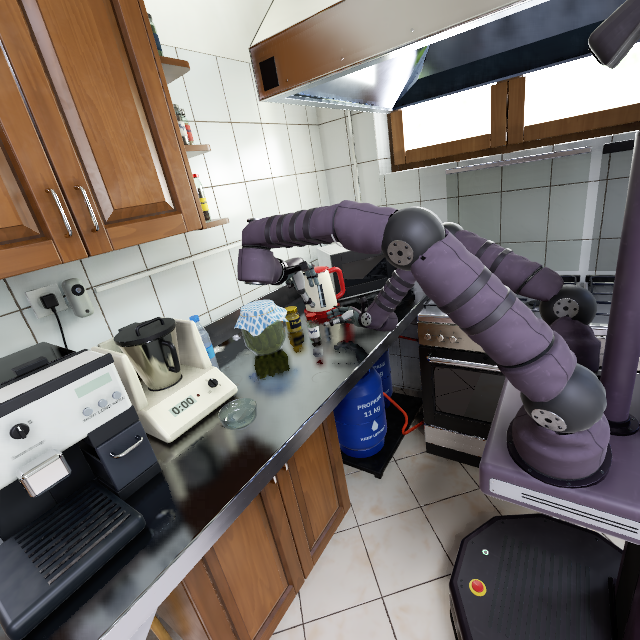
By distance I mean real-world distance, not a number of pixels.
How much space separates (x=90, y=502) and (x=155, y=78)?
1076 mm

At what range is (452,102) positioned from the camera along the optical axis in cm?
256.6

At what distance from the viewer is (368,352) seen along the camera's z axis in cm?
127.9

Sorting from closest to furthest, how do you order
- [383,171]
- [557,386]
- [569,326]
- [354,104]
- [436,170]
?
1. [557,386]
2. [569,326]
3. [354,104]
4. [436,170]
5. [383,171]

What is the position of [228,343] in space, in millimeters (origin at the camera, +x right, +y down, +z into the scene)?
(-412, 106, 1578)

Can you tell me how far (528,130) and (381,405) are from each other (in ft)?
4.940

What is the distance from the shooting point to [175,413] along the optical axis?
1.004 metres

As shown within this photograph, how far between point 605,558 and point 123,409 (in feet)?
4.766

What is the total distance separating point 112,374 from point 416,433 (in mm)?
1743

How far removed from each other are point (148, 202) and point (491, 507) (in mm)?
1799

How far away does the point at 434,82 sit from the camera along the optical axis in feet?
5.080

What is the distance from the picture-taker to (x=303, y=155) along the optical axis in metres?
1.989

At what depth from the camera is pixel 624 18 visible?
0.479 m

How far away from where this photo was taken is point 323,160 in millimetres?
2148

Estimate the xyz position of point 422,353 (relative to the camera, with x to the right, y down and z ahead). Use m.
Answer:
(0.480, 0.157, 1.640)

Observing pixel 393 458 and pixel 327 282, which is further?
pixel 393 458

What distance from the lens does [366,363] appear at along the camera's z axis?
1.246 m

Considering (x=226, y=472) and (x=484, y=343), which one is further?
(x=226, y=472)

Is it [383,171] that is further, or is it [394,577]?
[383,171]

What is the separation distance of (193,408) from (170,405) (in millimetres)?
64

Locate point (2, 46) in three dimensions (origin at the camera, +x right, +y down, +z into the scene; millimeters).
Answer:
(-638, -550, 704)

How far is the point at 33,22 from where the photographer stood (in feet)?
2.439

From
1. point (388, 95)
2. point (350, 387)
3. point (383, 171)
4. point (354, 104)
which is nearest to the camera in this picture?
point (350, 387)
